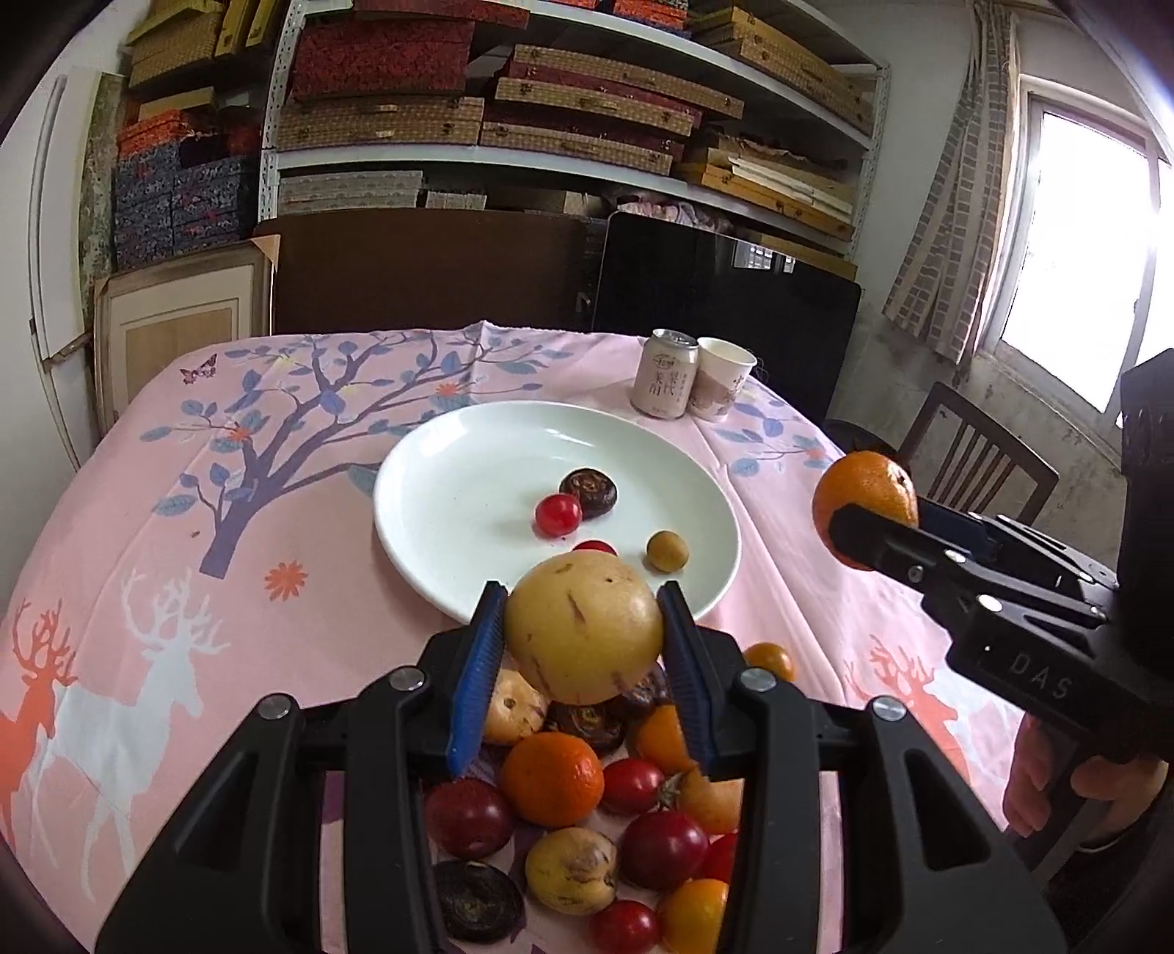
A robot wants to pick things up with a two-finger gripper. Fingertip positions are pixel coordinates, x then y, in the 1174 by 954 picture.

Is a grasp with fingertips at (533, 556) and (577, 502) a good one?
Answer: No

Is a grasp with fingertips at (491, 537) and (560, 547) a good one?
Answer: No

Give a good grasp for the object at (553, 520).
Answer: [[522, 521], [588, 529]]

